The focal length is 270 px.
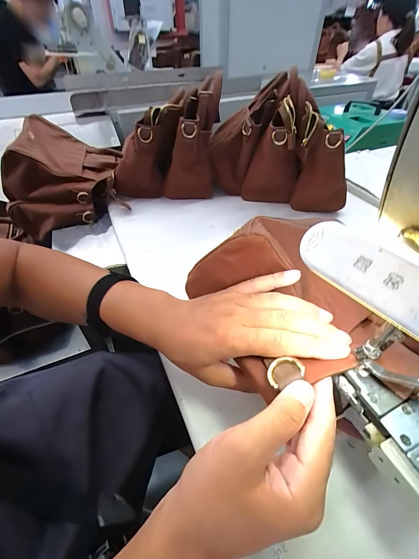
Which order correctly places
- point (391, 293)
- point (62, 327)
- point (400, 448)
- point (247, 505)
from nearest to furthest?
point (391, 293) → point (247, 505) → point (400, 448) → point (62, 327)

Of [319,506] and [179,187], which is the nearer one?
[319,506]

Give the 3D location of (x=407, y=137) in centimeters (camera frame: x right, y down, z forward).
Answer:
(7.2, -5.2, 9.8)

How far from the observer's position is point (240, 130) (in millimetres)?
580

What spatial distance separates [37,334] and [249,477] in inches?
27.85

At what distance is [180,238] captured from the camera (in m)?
0.589

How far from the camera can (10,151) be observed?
1.704ft

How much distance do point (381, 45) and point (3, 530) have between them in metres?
2.975

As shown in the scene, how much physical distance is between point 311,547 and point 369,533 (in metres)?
0.056

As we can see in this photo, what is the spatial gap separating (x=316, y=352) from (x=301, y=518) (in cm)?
10.2

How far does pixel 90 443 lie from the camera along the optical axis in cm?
38.7

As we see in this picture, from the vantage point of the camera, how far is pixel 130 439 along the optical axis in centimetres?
40.4

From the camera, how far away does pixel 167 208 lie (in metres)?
0.614

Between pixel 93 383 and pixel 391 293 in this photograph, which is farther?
pixel 93 383

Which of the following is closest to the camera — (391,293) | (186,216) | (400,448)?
(391,293)

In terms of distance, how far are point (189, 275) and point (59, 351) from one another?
1.901 ft

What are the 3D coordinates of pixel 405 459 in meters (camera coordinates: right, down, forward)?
(0.123, 0.113, 0.168)

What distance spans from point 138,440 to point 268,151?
57.6 centimetres

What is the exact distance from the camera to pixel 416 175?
4.03 inches

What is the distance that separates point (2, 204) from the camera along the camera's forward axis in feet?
2.393

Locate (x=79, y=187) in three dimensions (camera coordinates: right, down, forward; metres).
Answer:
(-0.277, -0.198, 0.574)

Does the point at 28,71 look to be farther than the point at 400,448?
Yes

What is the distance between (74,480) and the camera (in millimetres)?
355
